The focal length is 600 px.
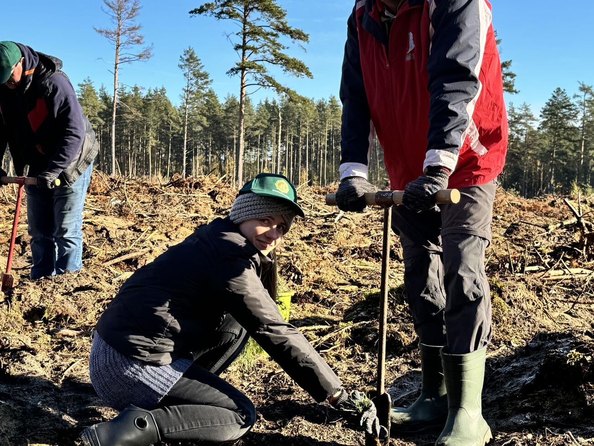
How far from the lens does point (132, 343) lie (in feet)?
8.98

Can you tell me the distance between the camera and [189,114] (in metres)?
71.6

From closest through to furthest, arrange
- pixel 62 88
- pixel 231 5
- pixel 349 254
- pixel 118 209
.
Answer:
1. pixel 62 88
2. pixel 349 254
3. pixel 118 209
4. pixel 231 5

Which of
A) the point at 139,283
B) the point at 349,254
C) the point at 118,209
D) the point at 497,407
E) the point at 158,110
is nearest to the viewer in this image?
the point at 139,283

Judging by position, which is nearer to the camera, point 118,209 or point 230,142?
point 118,209

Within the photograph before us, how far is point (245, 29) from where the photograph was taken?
1176 inches

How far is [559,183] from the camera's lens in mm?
64341

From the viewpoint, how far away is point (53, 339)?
182 inches

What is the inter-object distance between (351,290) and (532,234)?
3.84 m

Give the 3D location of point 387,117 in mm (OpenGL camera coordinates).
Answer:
(472, 550, -3104)

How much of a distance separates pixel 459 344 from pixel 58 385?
2.46 meters

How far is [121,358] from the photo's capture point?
2.77m

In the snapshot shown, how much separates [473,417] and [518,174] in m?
73.9

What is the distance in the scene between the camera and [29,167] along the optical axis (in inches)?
227

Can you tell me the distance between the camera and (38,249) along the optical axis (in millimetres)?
5793

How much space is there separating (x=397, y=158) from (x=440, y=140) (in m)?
0.58

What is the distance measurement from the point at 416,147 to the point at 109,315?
5.50 feet

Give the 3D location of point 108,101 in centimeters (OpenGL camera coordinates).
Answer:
(-2449, 1576, -7796)

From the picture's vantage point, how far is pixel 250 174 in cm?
6526

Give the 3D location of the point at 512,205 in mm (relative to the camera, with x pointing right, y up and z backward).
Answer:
(4637, 377, -12761)

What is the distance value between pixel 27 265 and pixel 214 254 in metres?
5.59

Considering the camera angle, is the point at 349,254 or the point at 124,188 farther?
the point at 124,188
